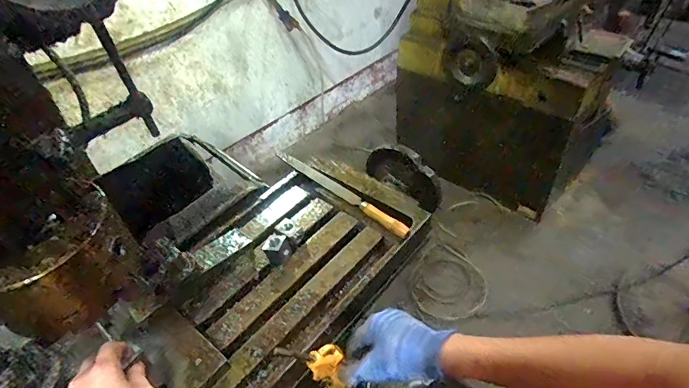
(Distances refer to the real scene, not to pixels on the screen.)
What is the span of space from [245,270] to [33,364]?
0.770ft

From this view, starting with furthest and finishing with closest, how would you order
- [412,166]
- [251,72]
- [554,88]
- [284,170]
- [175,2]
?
[284,170], [251,72], [175,2], [554,88], [412,166]

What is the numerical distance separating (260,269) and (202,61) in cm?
135.8

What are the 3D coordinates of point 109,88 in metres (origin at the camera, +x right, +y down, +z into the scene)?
(-0.805, -0.362, 1.414)

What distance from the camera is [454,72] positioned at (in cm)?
119.7

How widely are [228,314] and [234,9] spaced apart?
147.8cm

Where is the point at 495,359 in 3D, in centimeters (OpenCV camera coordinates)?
(15.2, 16.7, 41.7)

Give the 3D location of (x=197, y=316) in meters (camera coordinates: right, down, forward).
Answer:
(-0.178, 0.148, 0.500)

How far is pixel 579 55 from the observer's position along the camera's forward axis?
1.262 m

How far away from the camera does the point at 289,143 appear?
2198 millimetres

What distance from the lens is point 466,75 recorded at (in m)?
1.185

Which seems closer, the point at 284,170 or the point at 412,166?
the point at 412,166

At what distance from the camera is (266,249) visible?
546 mm

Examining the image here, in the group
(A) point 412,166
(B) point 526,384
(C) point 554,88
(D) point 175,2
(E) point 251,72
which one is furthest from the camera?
(E) point 251,72

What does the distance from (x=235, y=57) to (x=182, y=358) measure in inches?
61.05

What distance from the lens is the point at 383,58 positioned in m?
2.525

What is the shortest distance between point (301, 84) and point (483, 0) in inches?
45.66

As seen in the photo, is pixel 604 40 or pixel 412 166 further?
pixel 604 40

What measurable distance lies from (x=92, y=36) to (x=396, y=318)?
133.9cm

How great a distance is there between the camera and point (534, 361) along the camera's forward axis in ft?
1.320

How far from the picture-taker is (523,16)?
107.6 cm

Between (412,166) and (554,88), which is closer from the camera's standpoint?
(412,166)

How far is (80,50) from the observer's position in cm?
130.7
